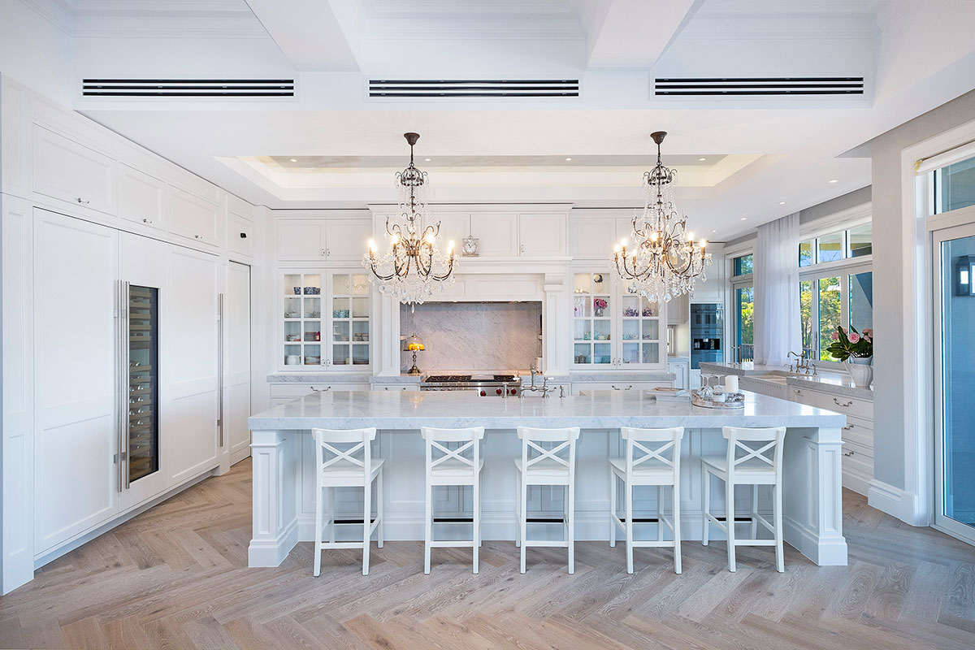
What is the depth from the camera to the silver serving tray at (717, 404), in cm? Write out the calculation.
Edges: (691, 399), (744, 402)
Real size parallel to the image plane ≈ 34.4 cm
Size in the image = √((744 - 691)² + (402 - 399)²) = 53 px
Focal length ≈ 520 px
Distance = focal length · real size / size in the image = 520 · 34.4 / 53 = 337.5 cm
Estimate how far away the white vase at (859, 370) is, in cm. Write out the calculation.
Edges: (861, 357), (861, 388)
Real size parallel to the image plane ≈ 26.5 cm
Size in the image = 388 - 357 = 31 px
Distance = focal length · real size / size in the image = 520 · 26.5 / 31 = 444.5 cm
